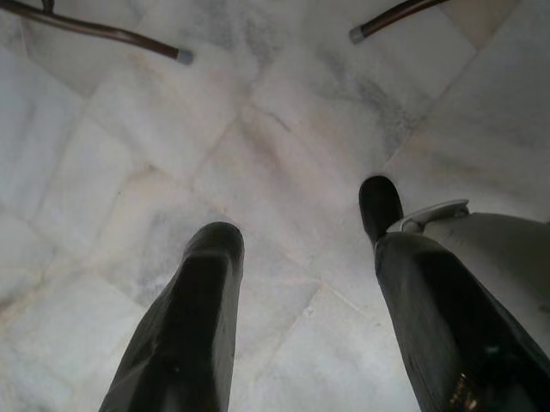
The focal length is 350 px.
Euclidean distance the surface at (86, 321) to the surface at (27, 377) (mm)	193
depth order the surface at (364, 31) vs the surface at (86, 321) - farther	surface at (86, 321)
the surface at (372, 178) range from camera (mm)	642
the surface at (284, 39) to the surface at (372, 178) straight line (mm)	309
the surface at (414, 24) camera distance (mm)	629
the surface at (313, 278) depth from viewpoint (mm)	667
